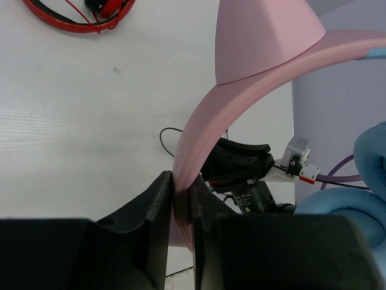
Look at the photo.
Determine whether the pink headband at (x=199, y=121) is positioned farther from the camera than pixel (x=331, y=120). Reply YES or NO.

NO

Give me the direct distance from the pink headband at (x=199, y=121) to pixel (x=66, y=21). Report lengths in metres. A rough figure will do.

0.39

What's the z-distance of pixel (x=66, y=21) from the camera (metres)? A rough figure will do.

0.38

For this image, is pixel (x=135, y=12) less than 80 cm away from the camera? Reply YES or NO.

YES

